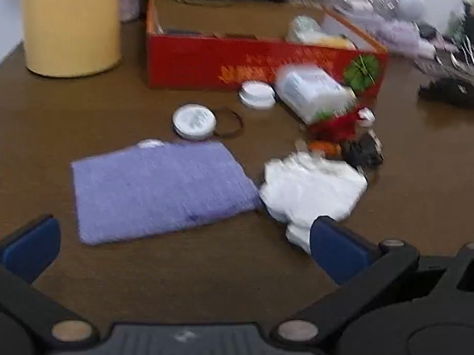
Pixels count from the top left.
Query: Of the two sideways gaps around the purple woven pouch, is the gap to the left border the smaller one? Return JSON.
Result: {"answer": "yes"}
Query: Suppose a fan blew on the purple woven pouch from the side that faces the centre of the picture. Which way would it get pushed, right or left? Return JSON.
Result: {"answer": "left"}
